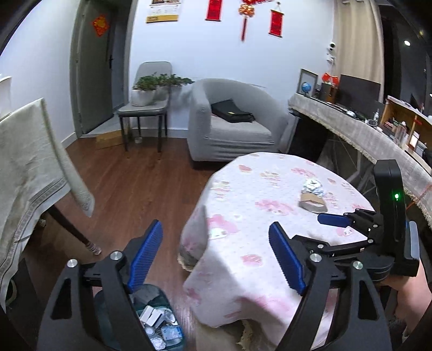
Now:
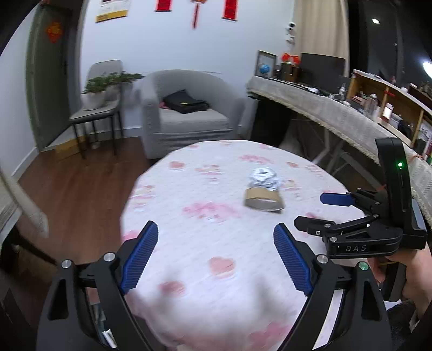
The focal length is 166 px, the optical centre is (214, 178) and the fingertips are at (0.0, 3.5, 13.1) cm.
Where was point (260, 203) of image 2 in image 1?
[310, 205]
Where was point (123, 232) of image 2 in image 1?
[208, 215]
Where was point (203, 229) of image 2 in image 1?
[271, 219]
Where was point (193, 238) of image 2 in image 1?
[264, 224]
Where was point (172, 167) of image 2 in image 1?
[242, 170]
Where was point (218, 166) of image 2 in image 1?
[277, 174]
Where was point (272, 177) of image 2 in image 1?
[320, 187]
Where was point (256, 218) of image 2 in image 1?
[307, 216]
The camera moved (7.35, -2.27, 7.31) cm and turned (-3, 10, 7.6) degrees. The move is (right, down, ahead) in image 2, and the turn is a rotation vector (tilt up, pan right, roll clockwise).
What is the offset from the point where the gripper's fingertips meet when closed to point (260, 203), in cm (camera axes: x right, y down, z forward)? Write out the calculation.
Same point in image 1: (310, 205)
Lens distortion: too large to triangulate
Depth by eye ~ 24.7 cm
Right of the camera ~ 7.0 cm
Down from the camera ~ 3.7 cm
From the fingertips = (right, down, depth) - fingertips = (7.0, 3.7, 24.7) - (0.0, 3.5, 13.1) = (7.0, 0.2, 11.6) cm
Would closing now pinch that exact spot? no
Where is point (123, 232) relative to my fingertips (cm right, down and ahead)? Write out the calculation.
Same point in image 1: (208, 215)
Lens distortion: too large to triangulate
Depth by eye ~ 19.1 cm
Right of the camera ~ -12.3 cm
Down from the camera ~ 7.2 cm
From the fingertips = (right, down, depth) - fingertips = (-12.3, 7.2, 19.1) - (0.0, 3.5, 13.1) = (-12.3, 3.7, 6.0) cm
Would closing now pinch that exact spot? no
